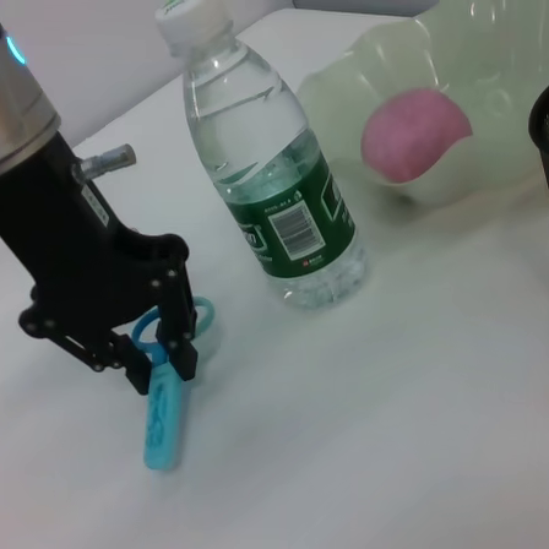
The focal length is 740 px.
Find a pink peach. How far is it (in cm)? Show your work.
Pixel: (416, 134)
Endpoints: (371, 166), (450, 100)
Span in the image = √((450 - 371)² + (166 - 100)²) = 103 px
Real span ≈ 5.9 cm
Distance = focal length · real span / span in the image = 740 · 5.9 / 103 = 42.4 cm
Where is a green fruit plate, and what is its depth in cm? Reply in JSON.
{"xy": [503, 74], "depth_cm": 52.0}
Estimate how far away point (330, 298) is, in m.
0.421
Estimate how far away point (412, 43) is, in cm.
54.6
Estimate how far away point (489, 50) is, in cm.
52.5
